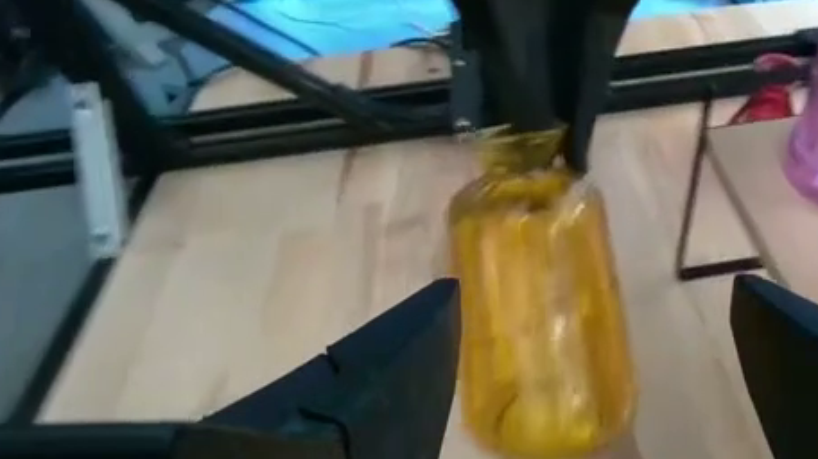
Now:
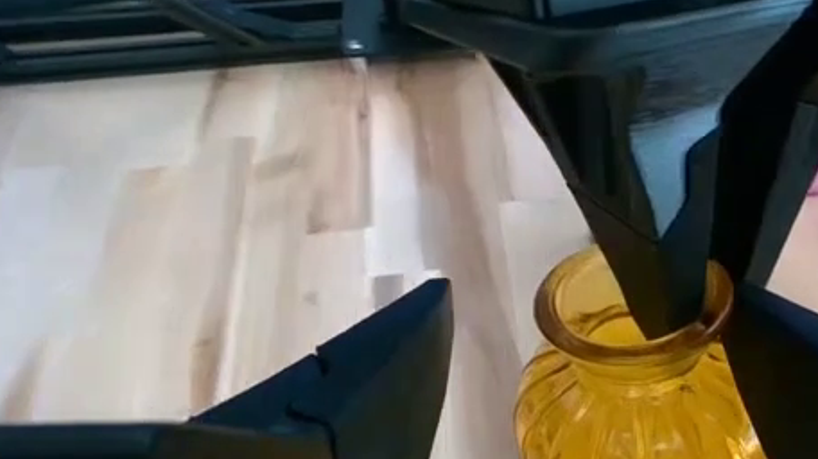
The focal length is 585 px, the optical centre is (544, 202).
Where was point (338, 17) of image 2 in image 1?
[446, 101]
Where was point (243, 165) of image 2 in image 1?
[373, 226]
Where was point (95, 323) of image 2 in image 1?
[264, 354]
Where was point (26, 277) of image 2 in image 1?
[209, 317]
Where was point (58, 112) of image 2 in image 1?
[226, 188]
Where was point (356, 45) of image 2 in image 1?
[463, 122]
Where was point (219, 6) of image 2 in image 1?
[353, 97]
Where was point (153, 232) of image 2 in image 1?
[305, 281]
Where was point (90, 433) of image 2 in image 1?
on the gripper
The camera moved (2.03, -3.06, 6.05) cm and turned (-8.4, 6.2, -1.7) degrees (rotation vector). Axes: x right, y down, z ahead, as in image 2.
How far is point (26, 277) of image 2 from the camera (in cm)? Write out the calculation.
Same point in image 1: (209, 317)
Lens distortion: too large to triangulate
Depth ≈ 36.9 cm
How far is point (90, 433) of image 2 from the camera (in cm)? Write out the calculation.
Same point in image 1: it moves with the camera, so can't triangulate
Depth ≈ 3.5 cm
